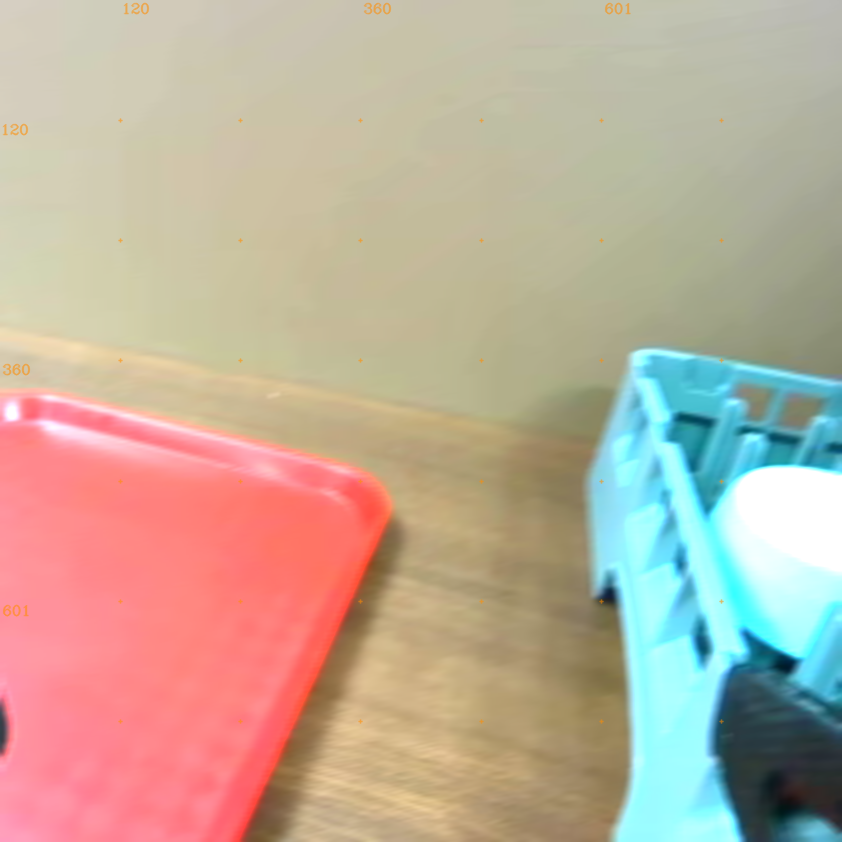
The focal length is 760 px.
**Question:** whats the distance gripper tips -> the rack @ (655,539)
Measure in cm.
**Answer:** 29.2

